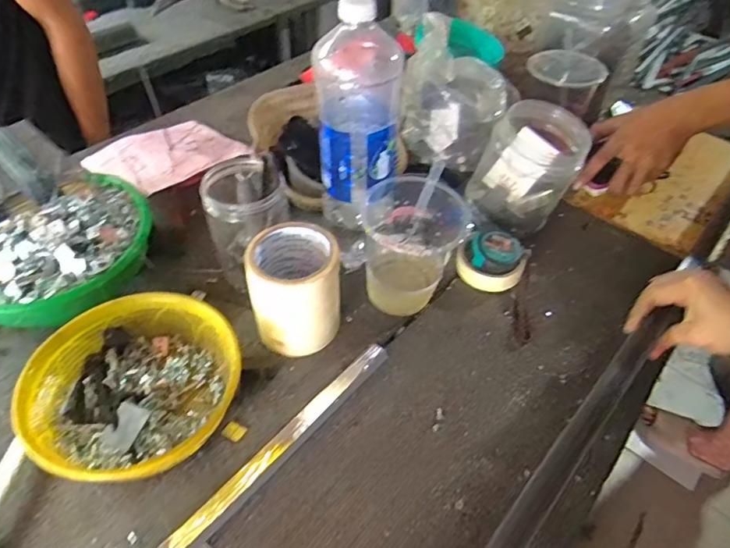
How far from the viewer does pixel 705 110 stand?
708 millimetres

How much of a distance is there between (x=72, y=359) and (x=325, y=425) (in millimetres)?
269

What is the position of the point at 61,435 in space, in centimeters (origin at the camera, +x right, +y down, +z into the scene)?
(-28.2, 15.0, 48.1)

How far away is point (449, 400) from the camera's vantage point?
548 millimetres

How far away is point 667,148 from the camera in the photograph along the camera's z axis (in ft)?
2.352

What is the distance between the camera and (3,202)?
402 mm

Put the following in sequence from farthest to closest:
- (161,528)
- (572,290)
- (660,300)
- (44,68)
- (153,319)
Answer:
(44,68) → (572,290) → (153,319) → (660,300) → (161,528)

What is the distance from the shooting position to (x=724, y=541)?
1533 mm

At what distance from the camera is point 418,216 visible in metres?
0.540

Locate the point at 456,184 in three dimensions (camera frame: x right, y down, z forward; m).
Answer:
(0.139, -0.135, 0.771)

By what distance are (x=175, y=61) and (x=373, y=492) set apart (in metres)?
1.534

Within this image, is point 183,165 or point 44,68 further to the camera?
point 44,68

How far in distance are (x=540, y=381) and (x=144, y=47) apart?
150.7 centimetres

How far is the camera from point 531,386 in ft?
1.850

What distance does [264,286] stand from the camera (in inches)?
20.24

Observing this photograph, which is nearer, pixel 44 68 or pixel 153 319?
pixel 153 319

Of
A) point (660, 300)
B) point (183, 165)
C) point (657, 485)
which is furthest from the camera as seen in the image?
point (657, 485)

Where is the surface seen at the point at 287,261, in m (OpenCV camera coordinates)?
(-0.089, -0.014, 0.590)

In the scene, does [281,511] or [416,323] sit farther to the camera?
[416,323]

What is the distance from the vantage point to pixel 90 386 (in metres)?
0.515

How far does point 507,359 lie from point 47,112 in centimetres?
89.4

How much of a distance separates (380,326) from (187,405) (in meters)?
0.230

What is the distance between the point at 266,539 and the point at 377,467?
0.388 feet
